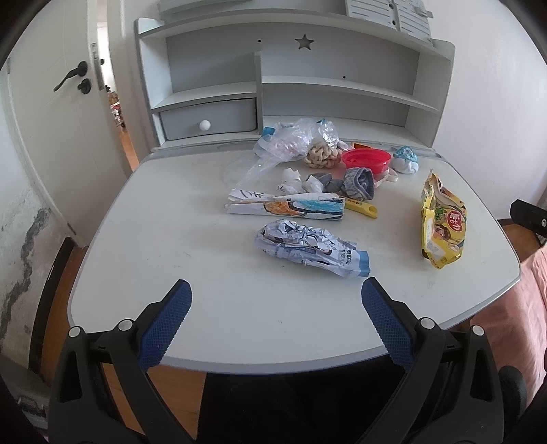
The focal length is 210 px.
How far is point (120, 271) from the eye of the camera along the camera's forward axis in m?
0.209

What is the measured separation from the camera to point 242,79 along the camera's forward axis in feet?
1.508

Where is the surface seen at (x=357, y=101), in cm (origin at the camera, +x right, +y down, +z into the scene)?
(24.4, -35.5, 51.1)

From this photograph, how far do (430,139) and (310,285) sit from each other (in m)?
0.569

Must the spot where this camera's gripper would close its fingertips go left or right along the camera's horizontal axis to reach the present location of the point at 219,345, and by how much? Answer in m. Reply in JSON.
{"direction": "left", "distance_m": 0.050}

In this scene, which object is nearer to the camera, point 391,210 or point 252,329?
point 252,329

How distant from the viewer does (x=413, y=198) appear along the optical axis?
11.96 inches

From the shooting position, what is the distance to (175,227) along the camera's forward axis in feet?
0.850

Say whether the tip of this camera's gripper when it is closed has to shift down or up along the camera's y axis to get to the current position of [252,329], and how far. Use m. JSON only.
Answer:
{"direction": "down", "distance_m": 0.064}

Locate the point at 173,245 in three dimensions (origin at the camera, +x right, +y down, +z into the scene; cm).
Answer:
(-12.6, 2.9, 24.0)

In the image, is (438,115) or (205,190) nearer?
(205,190)

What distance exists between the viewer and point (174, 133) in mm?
439

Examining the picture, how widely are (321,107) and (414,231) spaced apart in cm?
44.4

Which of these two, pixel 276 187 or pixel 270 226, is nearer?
pixel 270 226

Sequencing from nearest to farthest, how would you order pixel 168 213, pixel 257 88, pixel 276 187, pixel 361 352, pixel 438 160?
pixel 361 352, pixel 168 213, pixel 276 187, pixel 257 88, pixel 438 160

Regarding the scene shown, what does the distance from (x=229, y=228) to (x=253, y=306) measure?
0.353ft

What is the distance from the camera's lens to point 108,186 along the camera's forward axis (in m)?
0.536

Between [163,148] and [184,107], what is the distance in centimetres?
10.9

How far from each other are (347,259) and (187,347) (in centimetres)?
18.1

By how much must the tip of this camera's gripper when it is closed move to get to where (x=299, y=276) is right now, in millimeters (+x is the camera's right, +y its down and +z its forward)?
(26, 22, 84)

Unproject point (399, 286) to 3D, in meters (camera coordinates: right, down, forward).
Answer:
(0.141, 0.072, 0.199)

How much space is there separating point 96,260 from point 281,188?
0.288 m

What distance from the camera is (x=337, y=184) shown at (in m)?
0.287

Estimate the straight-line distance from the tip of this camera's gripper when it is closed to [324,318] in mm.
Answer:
90

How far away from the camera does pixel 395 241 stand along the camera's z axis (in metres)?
0.243

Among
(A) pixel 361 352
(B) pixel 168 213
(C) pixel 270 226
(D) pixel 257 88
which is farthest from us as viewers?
(D) pixel 257 88

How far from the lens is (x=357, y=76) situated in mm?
453
